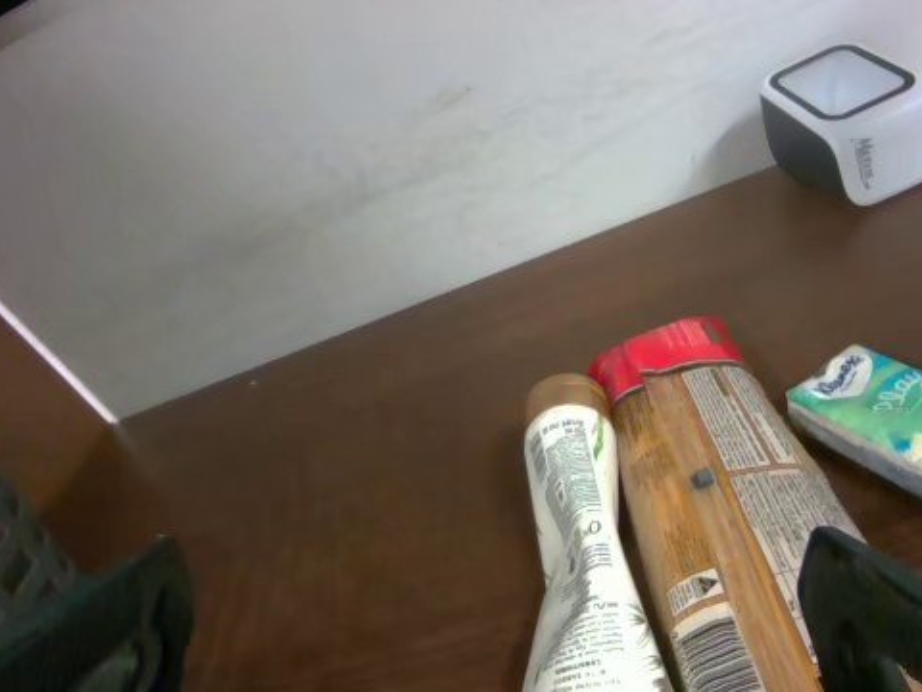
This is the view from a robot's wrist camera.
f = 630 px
side offset the teal packet at pixel x=896, y=416 = Right by 6.5 inches.
sideways move to the cream tube at pixel x=594, y=644 = Right by 1.3 inches.
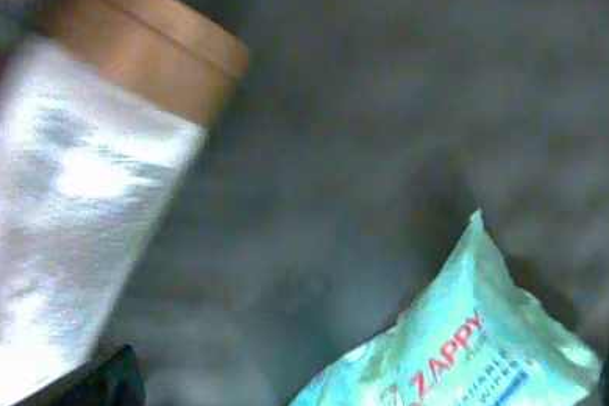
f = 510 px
side offset the cream tube at pixel x=3, y=277 = Left by 3.8 inches.
